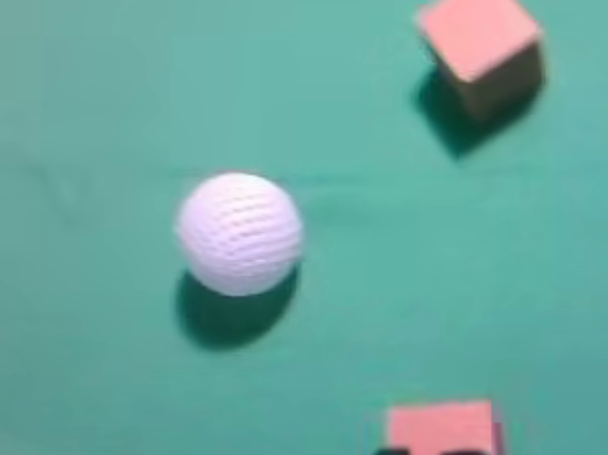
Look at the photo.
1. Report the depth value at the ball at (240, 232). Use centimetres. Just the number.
32.0
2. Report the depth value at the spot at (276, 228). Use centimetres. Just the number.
32.2
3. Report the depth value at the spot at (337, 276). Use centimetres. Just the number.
34.6
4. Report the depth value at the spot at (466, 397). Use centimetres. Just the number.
31.7
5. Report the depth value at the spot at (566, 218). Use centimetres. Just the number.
32.9
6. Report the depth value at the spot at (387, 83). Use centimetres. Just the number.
36.9
